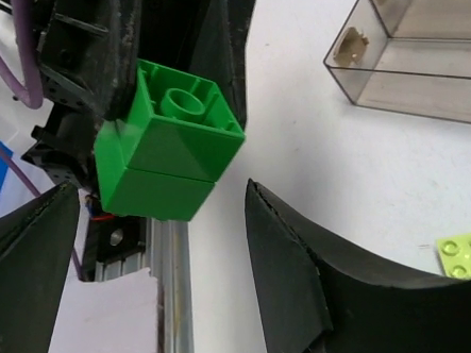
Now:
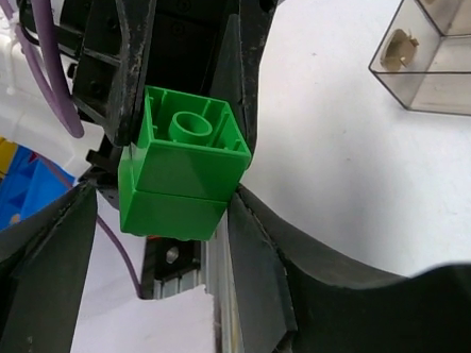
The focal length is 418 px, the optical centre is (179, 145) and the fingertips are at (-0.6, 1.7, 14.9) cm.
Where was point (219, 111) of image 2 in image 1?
[206, 90]
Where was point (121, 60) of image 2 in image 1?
[109, 28]
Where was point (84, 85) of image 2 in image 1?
[54, 53]
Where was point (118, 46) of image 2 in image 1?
[95, 14]
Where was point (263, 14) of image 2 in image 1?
out of view
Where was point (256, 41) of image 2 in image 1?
[242, 24]
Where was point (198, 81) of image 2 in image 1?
[172, 59]
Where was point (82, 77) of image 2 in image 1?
[52, 44]
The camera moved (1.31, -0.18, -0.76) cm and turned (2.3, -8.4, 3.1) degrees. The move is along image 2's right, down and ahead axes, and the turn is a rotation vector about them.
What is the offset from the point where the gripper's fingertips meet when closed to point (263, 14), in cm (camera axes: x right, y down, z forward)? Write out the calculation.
Same point in image 1: out of view, so can't triangulate
Depth by eye: about 17.5 cm
Right of the camera = (x - centre x) * depth / focal length = (263 - 179) * 17.5 / 418 = 3.5 cm
Down from the camera = (y - centre y) * depth / focal length = (14 - 145) * 17.5 / 418 = -5.5 cm
From the fingertips = (right, down, depth) - fingertips = (3.5, -5.5, 17.5) - (-0.6, 1.7, 14.9) = (4.1, -7.2, 2.6) cm
Between the fingers? no
